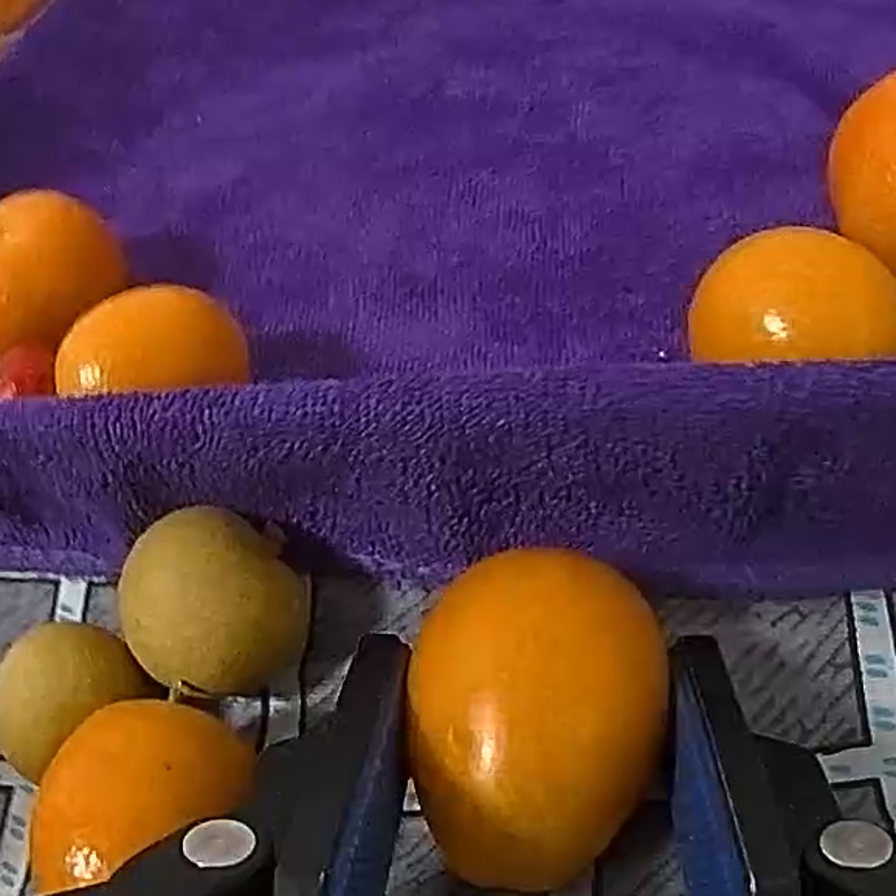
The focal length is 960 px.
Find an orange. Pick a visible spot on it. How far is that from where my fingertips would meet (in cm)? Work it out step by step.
Where the fingertips would meet: pixel (545, 686), depth: about 12.9 cm
Orange: pixel (540, 656), depth: about 10.2 cm
Ahead = object depth - fingertip depth = 10.2 - 12.9 = -2.7 cm
Right of the fingertips: about -0.1 cm
Down from the fingertips: about -1.1 cm
Straight-line distance = sqrt(ahead^2 + right^2 + down^2) = sqrt((-2.7)^2 + (-0.1)^2 + (-1.1)^2) = 2.9 cm
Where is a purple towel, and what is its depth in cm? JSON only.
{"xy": [454, 132], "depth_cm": 21.0}
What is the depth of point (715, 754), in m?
0.092
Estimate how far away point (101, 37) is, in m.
0.242
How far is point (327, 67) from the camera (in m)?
0.241
